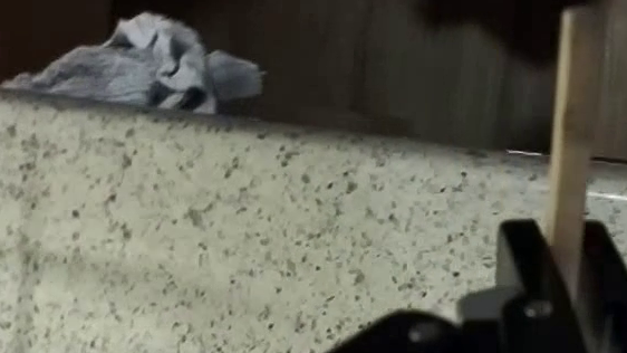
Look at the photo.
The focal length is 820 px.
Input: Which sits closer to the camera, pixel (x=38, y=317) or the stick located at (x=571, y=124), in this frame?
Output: stick located at (x=571, y=124)
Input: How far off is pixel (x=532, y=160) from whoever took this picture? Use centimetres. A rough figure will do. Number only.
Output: 38
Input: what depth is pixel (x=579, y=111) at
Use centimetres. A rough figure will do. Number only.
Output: 15
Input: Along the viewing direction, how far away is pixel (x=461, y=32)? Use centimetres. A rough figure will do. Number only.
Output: 118
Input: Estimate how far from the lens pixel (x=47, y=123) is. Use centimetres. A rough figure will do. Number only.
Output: 41
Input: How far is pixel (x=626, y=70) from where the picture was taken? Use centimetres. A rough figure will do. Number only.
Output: 117
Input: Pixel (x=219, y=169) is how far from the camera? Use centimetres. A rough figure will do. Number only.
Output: 39
